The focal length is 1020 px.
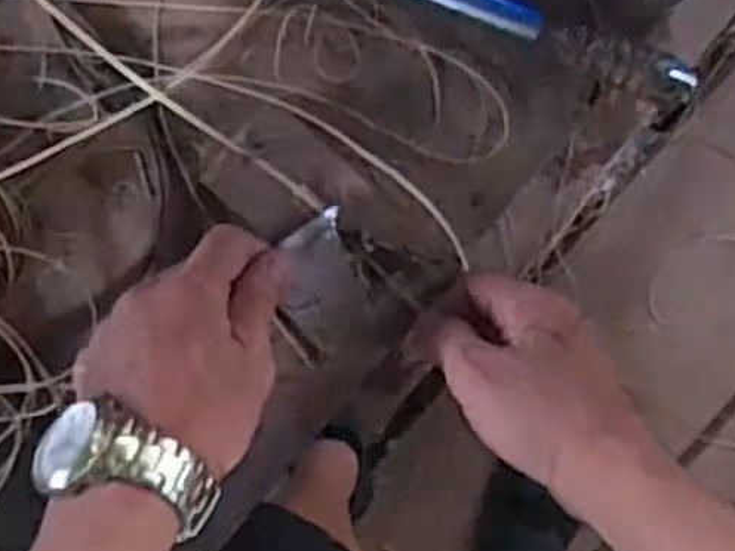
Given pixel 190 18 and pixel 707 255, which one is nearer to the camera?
pixel 190 18

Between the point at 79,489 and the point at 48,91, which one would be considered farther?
the point at 48,91

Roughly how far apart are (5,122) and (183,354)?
0.539 feet

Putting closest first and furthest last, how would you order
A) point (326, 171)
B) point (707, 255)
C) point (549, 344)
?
point (549, 344), point (326, 171), point (707, 255)

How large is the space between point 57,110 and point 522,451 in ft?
0.896

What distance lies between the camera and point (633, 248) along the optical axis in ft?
4.169

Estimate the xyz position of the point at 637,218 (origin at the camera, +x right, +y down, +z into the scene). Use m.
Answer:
(0.335, -0.071, 1.271)

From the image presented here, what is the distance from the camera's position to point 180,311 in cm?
43.7

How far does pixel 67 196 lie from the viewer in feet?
1.679

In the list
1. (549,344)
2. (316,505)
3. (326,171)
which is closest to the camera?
(549,344)

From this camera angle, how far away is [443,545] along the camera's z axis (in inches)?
50.75

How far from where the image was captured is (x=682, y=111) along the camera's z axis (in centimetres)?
126.4

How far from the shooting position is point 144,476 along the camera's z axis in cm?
40.1

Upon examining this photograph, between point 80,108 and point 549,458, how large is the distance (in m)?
0.275

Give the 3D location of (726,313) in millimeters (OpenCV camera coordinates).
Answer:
(449, 47, 1282)

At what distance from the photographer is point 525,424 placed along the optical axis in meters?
0.429

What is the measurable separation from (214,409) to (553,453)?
5.61 inches

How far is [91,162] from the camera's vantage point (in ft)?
1.684

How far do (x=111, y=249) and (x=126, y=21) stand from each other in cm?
11.4

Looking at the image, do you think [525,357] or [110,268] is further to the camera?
[110,268]

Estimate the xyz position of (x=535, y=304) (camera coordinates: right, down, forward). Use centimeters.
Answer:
(7.6, 1.3, 46.7)

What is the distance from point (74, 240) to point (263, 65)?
0.130 m

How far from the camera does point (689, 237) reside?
50.27 inches
